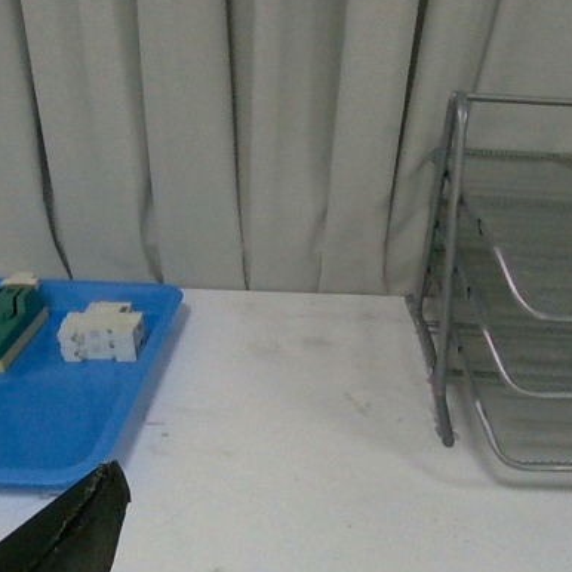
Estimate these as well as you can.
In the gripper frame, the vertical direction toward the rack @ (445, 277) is down.
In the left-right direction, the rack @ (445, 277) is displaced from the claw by 4.6 inches to the right.
